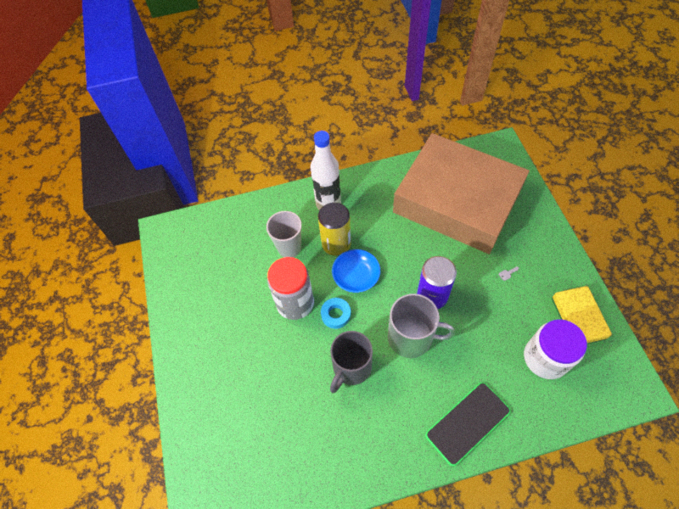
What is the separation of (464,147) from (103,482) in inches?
65.56

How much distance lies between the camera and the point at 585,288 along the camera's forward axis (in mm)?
1075

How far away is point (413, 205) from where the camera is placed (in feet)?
3.774

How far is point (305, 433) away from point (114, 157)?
5.409 feet

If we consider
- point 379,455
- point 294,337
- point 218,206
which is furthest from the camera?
point 218,206

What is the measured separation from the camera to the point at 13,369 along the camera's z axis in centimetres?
205.4

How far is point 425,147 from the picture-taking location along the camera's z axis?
1209mm

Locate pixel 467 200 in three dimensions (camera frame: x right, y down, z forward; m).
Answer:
(0.278, -0.117, 1.132)

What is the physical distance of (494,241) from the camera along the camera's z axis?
3.619ft

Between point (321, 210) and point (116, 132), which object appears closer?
point (321, 210)

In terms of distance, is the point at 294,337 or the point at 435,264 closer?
the point at 435,264

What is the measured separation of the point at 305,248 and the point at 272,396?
336 millimetres

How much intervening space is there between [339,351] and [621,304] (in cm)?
153.1

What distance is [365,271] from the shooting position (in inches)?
44.93

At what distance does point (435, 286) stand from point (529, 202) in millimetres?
386

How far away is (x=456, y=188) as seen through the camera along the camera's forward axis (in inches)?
45.23

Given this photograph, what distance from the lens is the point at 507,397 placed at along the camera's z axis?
1.002m

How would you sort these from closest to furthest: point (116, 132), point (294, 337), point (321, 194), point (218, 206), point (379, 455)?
point (379, 455), point (294, 337), point (321, 194), point (218, 206), point (116, 132)

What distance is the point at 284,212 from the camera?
1115 millimetres

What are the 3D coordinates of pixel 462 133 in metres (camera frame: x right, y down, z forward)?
(0.603, -0.590, 2.543)

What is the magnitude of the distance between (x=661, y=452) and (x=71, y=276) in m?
2.391

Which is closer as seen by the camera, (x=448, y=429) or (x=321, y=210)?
(x=448, y=429)

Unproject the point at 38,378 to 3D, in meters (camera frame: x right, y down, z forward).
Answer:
(-1.173, 0.485, 2.032)
